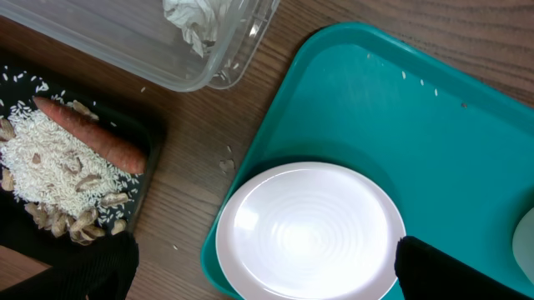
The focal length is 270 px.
Any idea how wide the carrot is in mm? 20 millimetres wide.
How far from the camera would you say the black tray is in mm? Estimated at 301 millimetres.
Estimate the distance between the camera and the carrot. Measure in mm. Approximately 247 millimetres.
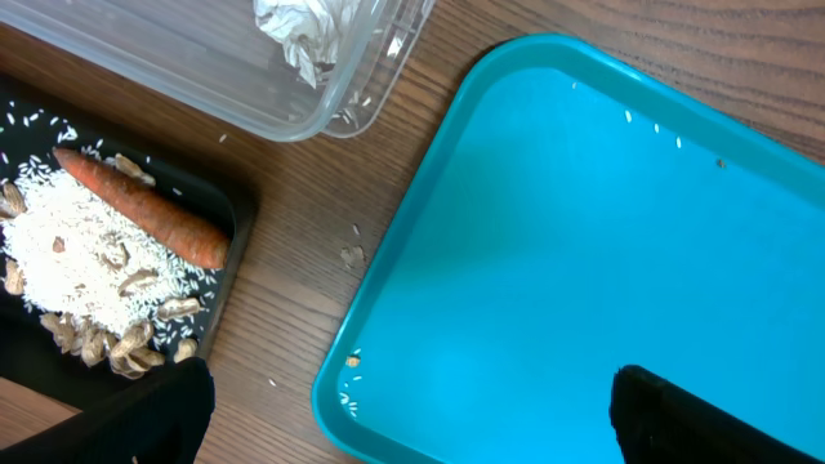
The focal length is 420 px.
How far from the camera would you say the black tray is in mm? Estimated at 306 millimetres.
Estimate the distance between the camera and the carrot. Measure in mm. Approximately 251 millimetres.
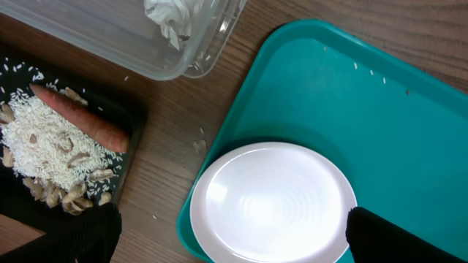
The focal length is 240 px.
How far from the camera would you say the large white plate is in mm? Estimated at 284 millimetres.
Estimate the distance between the camera and the carrot. Measure in mm. Approximately 250 millimetres.
